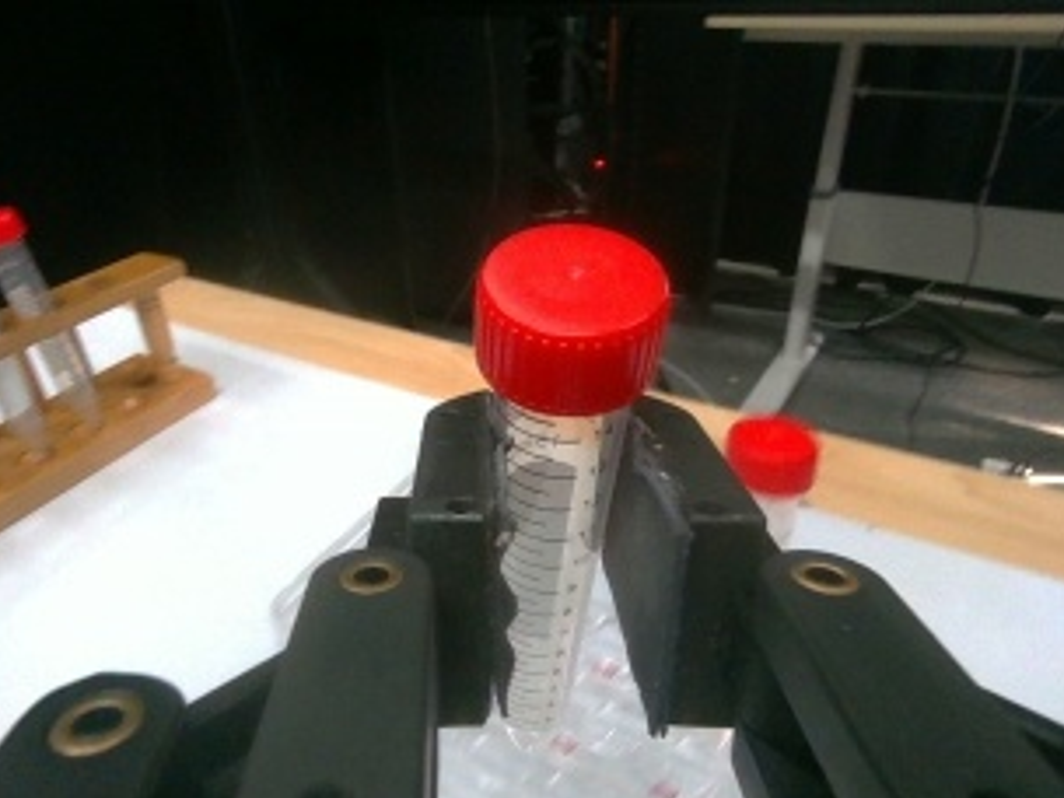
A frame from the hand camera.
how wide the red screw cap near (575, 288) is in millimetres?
17
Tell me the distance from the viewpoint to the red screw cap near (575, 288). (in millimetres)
67
